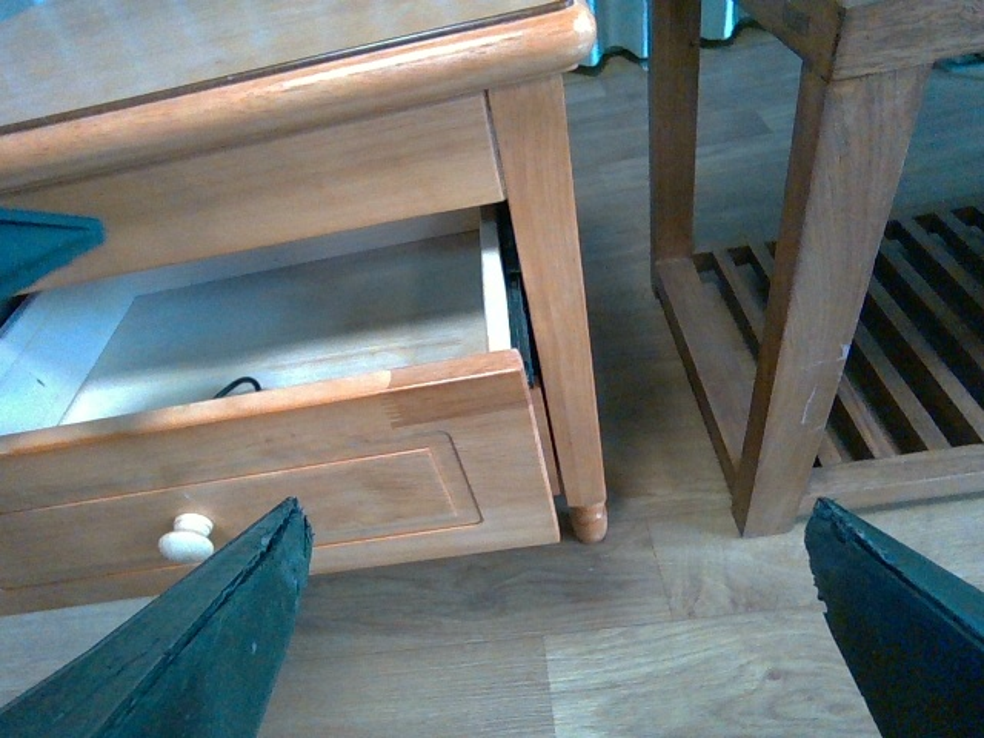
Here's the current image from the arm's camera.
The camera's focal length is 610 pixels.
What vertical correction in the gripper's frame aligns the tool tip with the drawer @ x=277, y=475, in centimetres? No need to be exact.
12 centimetres down.
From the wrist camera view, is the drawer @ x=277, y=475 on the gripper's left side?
Yes.
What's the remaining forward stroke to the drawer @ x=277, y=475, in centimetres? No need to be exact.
Around 15 centimetres.
